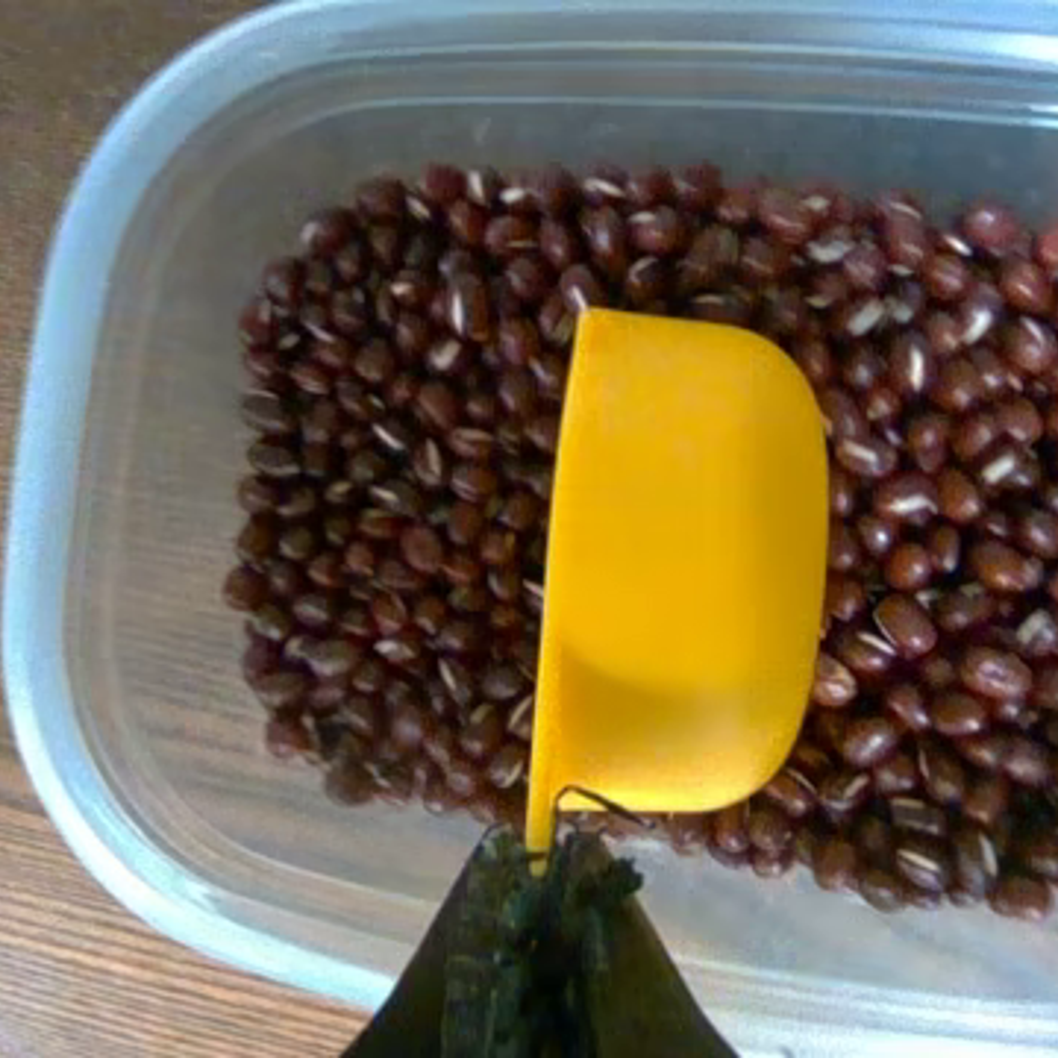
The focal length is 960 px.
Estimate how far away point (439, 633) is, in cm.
13.8
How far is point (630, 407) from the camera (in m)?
0.112
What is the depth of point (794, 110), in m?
0.167
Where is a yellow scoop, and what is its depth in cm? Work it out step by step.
Location: (689, 515)
Opposite edges: (666, 808), (706, 325)
Span in pixels = sqrt((706 - 666)**2 + (808 - 325)**2) = 485 px
Physical span ~ 5.8 cm
Distance = focal length * physical span / span in pixels = 960 * 5.8 / 485 = 11.5 cm
